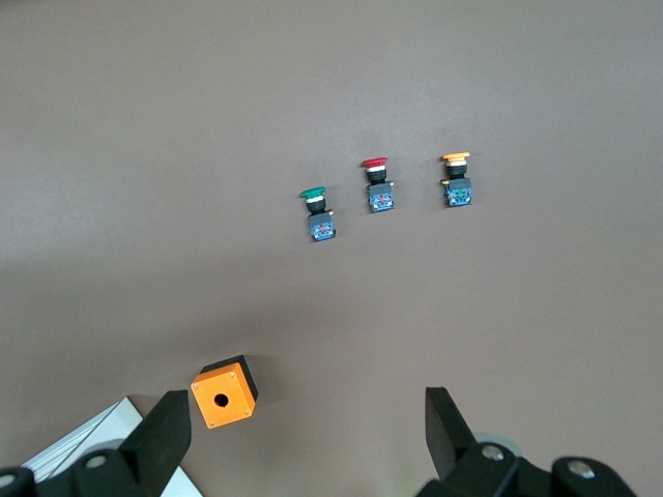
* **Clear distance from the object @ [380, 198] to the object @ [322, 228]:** 5.5 cm
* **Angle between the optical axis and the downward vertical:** 9 deg
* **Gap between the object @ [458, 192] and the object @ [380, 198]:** 7.8 cm
